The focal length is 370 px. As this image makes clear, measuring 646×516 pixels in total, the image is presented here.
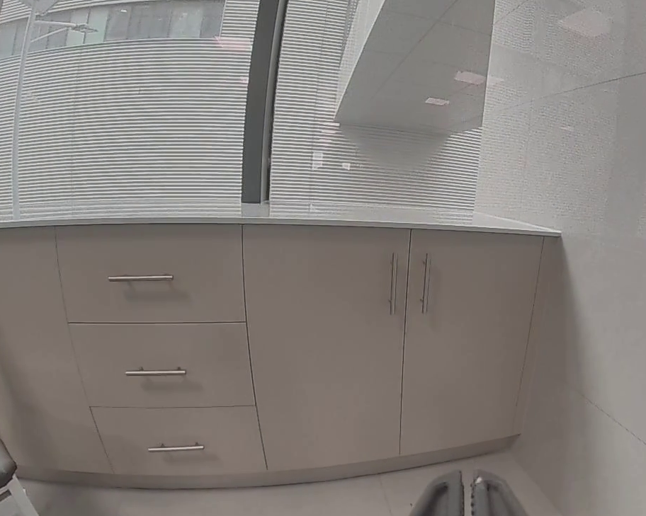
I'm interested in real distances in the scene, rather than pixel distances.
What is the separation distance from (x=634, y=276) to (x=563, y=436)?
504 mm

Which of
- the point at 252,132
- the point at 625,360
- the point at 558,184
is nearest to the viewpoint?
the point at 625,360

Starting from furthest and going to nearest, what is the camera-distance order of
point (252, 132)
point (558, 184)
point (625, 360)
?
point (252, 132) → point (558, 184) → point (625, 360)

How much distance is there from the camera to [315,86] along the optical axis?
122.6 centimetres

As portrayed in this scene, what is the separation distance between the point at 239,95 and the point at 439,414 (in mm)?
1188

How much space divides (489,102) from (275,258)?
0.987 m

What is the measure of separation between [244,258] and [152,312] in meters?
0.251

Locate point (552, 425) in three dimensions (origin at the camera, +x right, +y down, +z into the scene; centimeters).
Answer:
(60.7, 47.7, 80.9)

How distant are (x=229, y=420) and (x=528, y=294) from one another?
85.7cm

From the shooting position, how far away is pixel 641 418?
50.1 centimetres

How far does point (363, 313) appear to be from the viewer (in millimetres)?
865

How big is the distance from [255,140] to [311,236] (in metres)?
0.536

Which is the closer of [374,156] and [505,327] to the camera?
[505,327]

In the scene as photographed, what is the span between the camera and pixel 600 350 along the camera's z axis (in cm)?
64.4

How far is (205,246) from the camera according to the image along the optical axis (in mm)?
824

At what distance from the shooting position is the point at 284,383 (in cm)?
89.7

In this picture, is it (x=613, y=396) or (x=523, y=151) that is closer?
(x=613, y=396)

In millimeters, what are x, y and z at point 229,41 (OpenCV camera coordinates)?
(-356, -714, 1189)

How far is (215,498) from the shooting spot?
993 millimetres

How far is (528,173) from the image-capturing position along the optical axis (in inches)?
37.75

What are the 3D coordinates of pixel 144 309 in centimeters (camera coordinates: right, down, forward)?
(-41.3, 11.0, 84.7)

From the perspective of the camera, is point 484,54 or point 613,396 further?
point 484,54

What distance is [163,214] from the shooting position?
82.1cm
